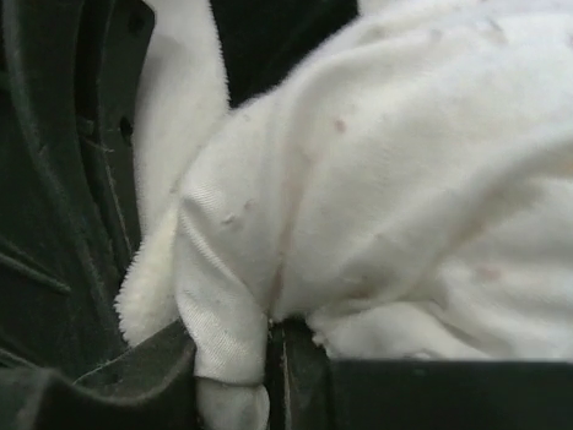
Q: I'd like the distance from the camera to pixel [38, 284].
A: about 11.8 centimetres
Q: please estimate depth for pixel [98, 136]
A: about 13.3 centimetres
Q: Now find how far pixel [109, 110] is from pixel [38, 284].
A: about 5.4 centimetres
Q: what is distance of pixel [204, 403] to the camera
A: about 8.1 centimetres
